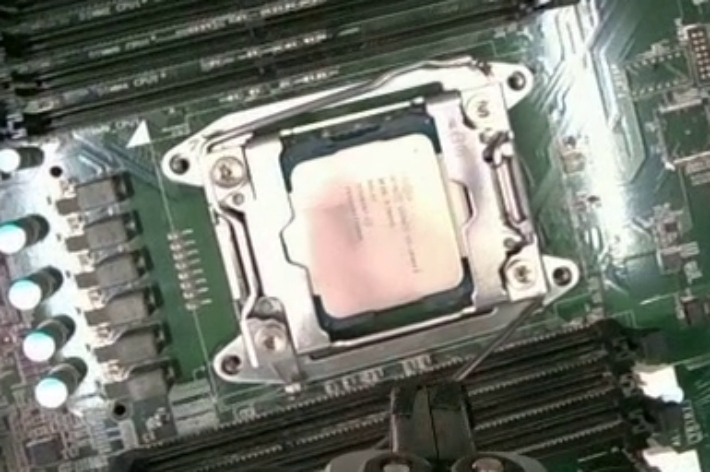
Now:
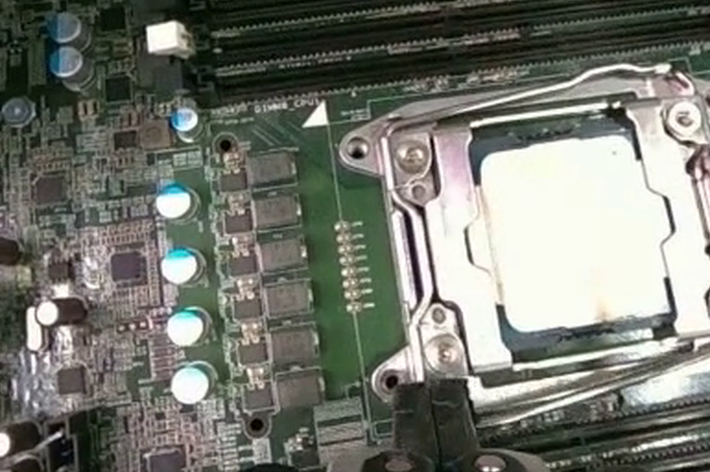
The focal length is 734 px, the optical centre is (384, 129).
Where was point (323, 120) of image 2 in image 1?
[145, 139]
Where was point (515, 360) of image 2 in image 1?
[334, 339]
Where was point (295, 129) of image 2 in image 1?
[120, 151]
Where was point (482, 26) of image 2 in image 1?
[290, 31]
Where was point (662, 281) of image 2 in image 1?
[461, 260]
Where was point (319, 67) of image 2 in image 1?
[134, 90]
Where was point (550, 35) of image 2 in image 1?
[358, 33]
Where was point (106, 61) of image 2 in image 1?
out of view
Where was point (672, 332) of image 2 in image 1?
[471, 303]
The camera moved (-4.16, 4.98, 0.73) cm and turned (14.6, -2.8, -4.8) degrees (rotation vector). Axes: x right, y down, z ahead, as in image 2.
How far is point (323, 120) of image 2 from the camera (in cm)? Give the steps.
In image 1: (145, 139)
Lens distortion: small
With the camera's turn undone = (145, 139) rotated by (-14.6, 2.8, 4.8) degrees = (169, 310)
Disparity in y = 310 - 120 = 190 px
Pixels from centre = 310 - 129 = 181 px
Depth = (focal length × move down - pixels from centre × move ahead) / disparity = (734 × 4.98 - 181 × 0.73) / 190 = (3655.32 - 132.13) / 190 = 3523.19 / 190 = 18.5 cm
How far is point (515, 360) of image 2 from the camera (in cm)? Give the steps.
In image 1: (334, 339)
Lens distortion: small
With the camera's turn undone = (334, 339) rotated by (-14.6, 2.8, 4.8) degrees = (339, 557)
Disparity in y = 557 - 360 = 197 px
Pixels from centre = 557 - 129 = 428 px
Depth = (focal length × move down - pixels from centre × move ahead) / disparity = (734 × 4.98 - 428 × 0.73) / 197 = (3655.32 - 312.44) / 197 = 3342.88 / 197 = 17.0 cm
